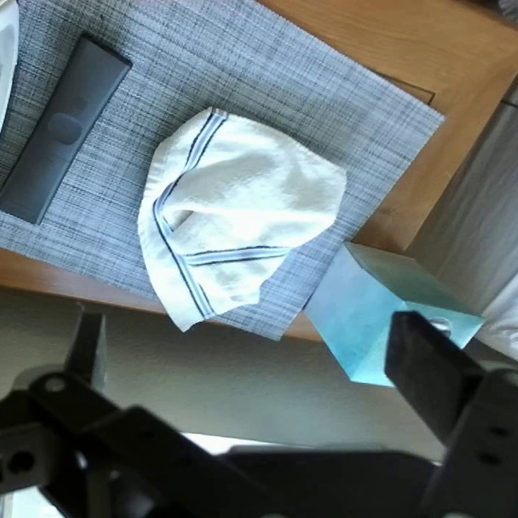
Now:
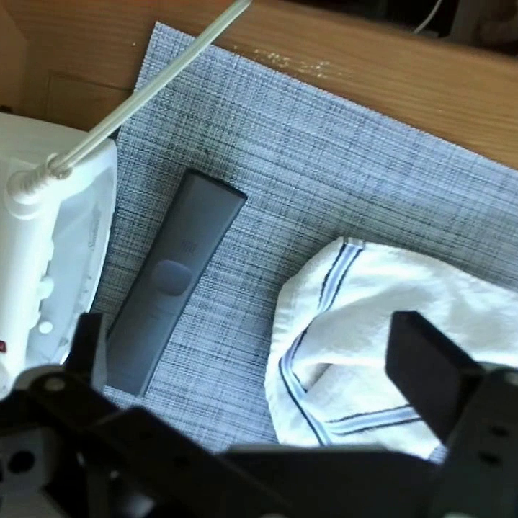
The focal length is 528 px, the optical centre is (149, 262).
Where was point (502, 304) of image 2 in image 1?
[328, 175]
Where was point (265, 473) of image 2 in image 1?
on the gripper
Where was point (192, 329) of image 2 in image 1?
[84, 174]
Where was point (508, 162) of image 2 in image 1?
[354, 56]
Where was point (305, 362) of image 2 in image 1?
[172, 208]
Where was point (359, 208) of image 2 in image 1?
[229, 83]
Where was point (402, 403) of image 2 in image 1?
[244, 245]
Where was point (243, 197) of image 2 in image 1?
[129, 64]
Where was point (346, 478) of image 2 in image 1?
on the gripper
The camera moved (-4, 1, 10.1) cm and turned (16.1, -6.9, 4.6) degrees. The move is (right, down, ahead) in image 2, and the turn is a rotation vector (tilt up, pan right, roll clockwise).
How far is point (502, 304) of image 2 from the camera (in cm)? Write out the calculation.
Same point in image 1: (328, 175)
Lens distortion: small
Corrected for the turn = (328, 175) rotated by (-16.1, 6.9, -4.6) degrees = (398, 307)
Disparity in x = 398 - 502 = -104 px
Pixels from centre = 398 - 149 = 249 px
Depth = (focal length · move right - pixels from centre · move ahead) / disparity = (528 · (-4) - 249 · 10.1) / (-104) = (-2112 - 2514.9) / (-104) = -4626.9 / (-104) = 44.5 cm
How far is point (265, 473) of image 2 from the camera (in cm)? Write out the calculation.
Same point in image 1: it moves with the camera, so can't triangulate
Depth by eye ≈ 9.0 cm
